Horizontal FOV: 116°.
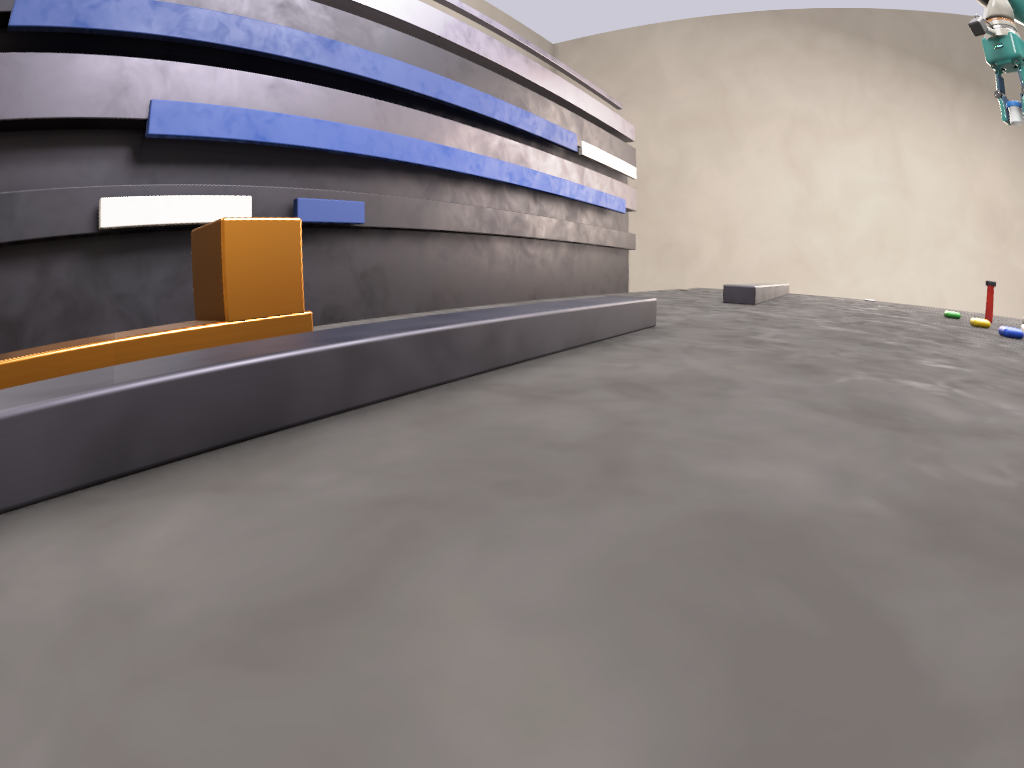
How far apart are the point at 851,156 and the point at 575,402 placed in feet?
10.94

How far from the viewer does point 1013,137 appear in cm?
169.9

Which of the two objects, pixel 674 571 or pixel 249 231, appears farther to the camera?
pixel 249 231

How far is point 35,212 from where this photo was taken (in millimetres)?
342

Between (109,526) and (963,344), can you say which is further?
(963,344)

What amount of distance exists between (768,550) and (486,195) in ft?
3.38

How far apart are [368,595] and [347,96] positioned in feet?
2.54

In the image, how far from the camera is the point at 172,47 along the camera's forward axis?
440 millimetres

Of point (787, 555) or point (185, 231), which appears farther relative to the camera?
point (185, 231)

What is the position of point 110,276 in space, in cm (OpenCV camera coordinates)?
(-46.5, -12.5, 45.0)

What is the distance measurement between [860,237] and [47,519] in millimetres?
3390

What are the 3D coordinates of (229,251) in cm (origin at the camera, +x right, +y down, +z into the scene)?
(-14.2, -6.7, 22.1)

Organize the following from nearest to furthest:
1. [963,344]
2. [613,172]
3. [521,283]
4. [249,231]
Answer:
1. [249,231]
2. [963,344]
3. [521,283]
4. [613,172]

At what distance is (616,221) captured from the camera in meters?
1.55

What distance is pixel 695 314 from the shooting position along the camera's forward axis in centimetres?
49.0

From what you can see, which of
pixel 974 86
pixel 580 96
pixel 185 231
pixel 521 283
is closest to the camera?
pixel 185 231

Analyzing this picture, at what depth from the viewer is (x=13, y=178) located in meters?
0.32

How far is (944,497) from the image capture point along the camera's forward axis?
0.07 metres

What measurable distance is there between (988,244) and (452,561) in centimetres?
352.6

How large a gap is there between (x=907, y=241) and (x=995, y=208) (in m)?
0.68

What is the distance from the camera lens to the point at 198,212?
0.50 meters

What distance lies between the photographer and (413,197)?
0.84 meters

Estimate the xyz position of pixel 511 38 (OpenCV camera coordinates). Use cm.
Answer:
(-0.1, -83.3, 102.7)
